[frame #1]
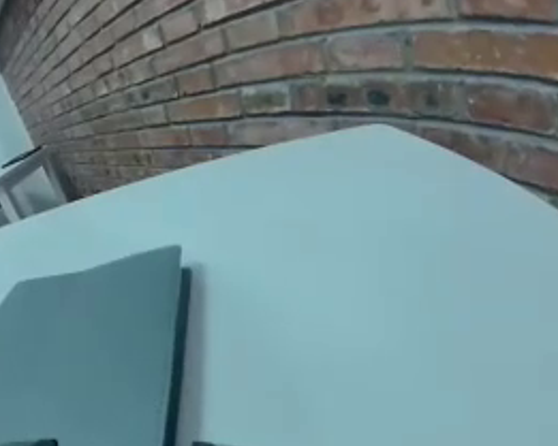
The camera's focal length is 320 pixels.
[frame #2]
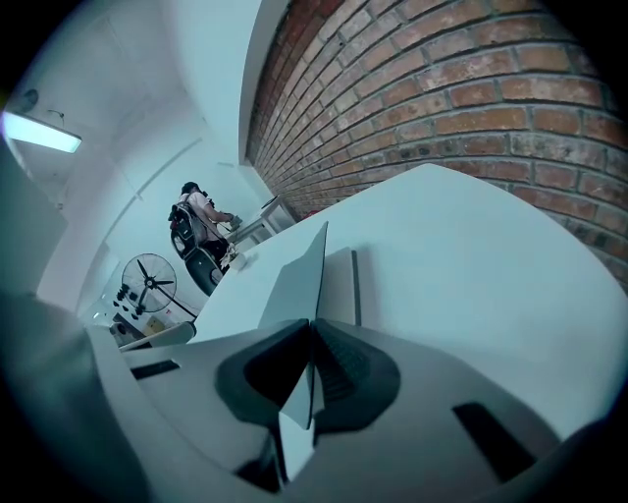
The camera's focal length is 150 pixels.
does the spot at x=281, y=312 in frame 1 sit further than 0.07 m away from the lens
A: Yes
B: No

A

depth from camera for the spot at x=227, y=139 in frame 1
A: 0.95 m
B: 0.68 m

B

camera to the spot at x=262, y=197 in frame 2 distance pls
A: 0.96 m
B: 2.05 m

B

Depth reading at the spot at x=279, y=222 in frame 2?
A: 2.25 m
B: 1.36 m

A

